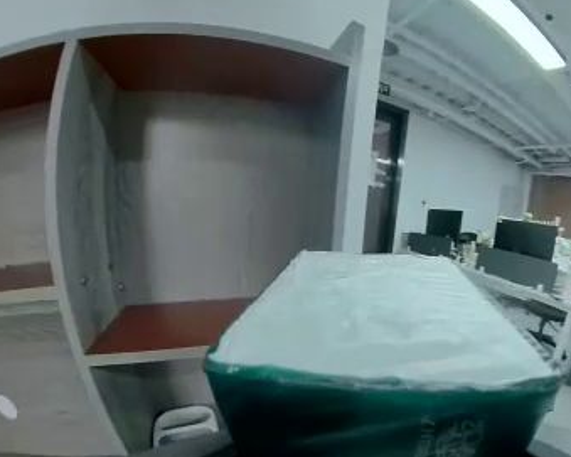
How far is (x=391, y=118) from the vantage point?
10.357 ft

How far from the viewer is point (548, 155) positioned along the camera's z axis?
118.13 inches

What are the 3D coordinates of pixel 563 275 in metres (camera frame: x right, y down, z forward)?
(2.046, 0.213, 1.158)

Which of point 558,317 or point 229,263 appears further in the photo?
point 558,317

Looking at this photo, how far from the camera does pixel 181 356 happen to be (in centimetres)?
23.5

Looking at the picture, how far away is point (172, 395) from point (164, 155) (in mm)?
348

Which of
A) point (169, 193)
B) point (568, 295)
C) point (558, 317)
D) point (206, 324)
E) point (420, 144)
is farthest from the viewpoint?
point (420, 144)

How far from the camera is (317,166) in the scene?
0.313 meters

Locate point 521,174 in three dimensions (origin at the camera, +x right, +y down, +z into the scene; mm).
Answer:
(4149, -1324, 3497)

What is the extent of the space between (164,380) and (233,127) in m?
0.374

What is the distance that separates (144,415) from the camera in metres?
0.336

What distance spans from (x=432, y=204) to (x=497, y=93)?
66.13 inches

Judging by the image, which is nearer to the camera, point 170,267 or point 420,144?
point 170,267

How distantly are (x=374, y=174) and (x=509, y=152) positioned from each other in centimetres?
273.9

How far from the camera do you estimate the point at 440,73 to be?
7.393 ft

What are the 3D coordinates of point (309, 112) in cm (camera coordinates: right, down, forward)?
(2.6, -16.0, 35.5)

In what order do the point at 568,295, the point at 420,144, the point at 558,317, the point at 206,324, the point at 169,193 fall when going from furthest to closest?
1. the point at 420,144
2. the point at 558,317
3. the point at 568,295
4. the point at 169,193
5. the point at 206,324

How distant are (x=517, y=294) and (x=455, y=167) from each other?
2.440 metres

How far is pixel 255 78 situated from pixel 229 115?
73mm

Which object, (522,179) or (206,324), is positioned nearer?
(206,324)

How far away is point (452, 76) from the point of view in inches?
88.67

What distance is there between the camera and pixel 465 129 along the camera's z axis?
3.203 m

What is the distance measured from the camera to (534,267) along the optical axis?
1374mm
